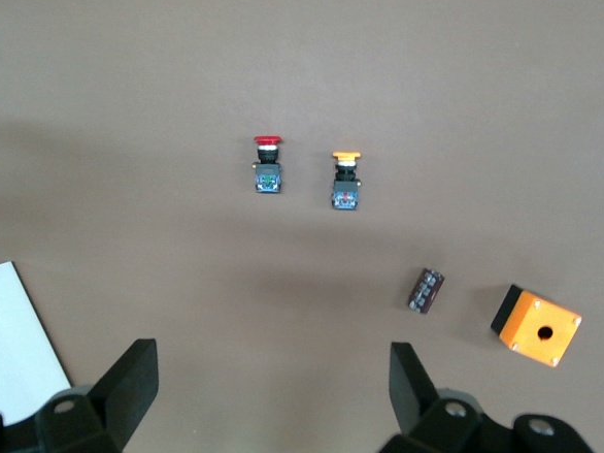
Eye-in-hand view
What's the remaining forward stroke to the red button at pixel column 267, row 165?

~40.1 cm

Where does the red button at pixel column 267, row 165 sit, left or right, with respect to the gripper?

left

